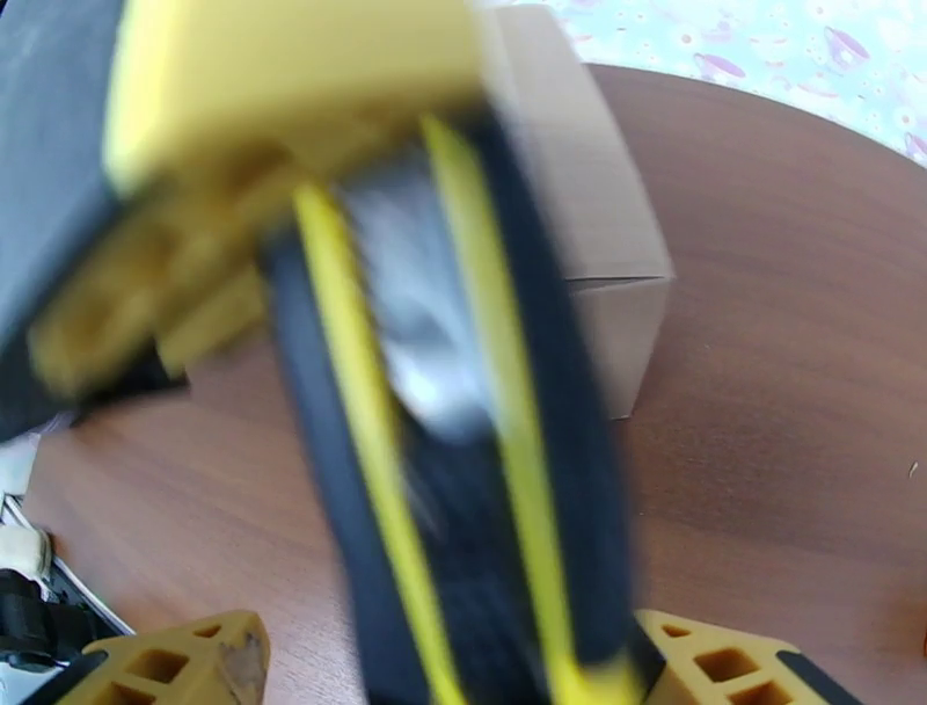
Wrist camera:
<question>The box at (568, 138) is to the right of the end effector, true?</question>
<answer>Yes</answer>
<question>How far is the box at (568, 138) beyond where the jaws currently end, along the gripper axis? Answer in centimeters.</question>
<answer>About 15.4cm.</answer>
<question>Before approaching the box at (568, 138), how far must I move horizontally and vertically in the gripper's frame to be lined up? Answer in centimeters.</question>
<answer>Right 5.0cm and up 9.6cm.</answer>
